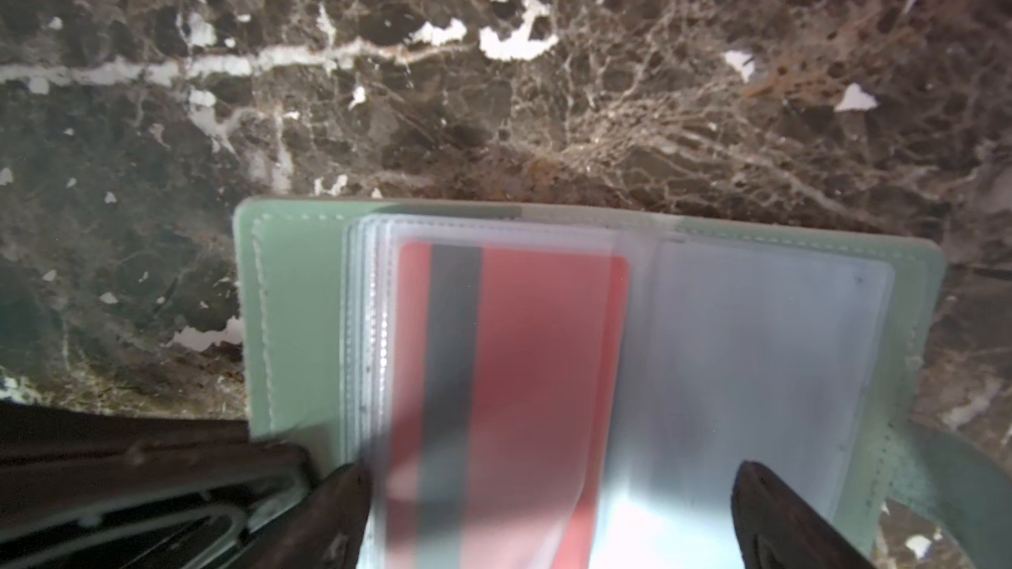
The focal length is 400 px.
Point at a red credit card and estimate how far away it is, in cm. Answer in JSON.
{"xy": [518, 532], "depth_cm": 10.1}
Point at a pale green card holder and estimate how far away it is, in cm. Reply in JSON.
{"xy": [917, 465], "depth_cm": 10.0}
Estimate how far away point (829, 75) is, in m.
0.097
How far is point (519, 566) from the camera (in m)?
0.103
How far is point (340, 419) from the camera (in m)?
0.089
